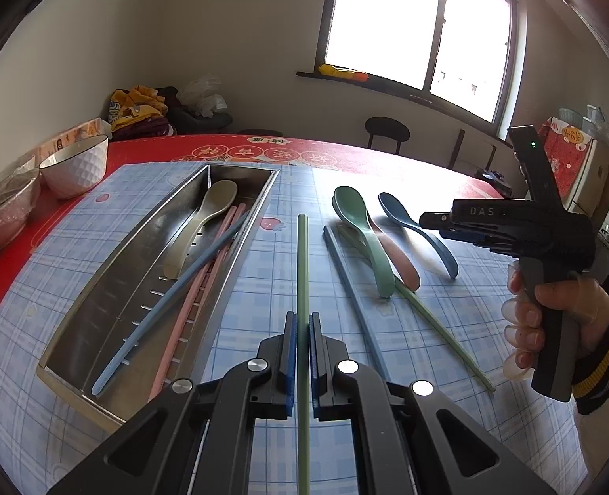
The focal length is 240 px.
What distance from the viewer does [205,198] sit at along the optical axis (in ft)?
0.84

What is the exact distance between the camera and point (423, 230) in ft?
0.85

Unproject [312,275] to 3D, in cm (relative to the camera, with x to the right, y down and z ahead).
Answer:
(0.6, 2.4, 20.7)

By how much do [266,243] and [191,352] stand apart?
144 mm

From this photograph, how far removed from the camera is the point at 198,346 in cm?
10.3

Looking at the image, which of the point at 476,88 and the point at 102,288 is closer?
the point at 102,288

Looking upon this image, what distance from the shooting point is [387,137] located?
3.767 feet

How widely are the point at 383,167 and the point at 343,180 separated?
159 mm

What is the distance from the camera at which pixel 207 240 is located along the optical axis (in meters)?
0.22

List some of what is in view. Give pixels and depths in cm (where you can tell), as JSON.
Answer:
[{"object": "steel tray", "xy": [85, 333]}, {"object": "white bowl", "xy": [75, 169]}, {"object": "pink spoon", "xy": [402, 262], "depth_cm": 21.1}, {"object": "glass bowl", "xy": [6, 206]}, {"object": "red cloth", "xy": [343, 155], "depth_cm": 50.0}, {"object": "blue chopstick", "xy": [160, 308], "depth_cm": 14.8}]

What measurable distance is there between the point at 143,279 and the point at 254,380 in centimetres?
15.9

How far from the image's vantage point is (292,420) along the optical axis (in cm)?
11.3

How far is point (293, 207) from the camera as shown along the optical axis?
11.55 inches

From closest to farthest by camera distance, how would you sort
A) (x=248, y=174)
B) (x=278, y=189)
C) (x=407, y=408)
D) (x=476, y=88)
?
(x=407, y=408) → (x=248, y=174) → (x=278, y=189) → (x=476, y=88)

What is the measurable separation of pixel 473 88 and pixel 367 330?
1864 millimetres

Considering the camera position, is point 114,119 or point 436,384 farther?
point 114,119

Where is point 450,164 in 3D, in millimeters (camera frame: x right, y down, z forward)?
(947, -545, 1319)

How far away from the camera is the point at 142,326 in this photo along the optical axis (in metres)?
0.13
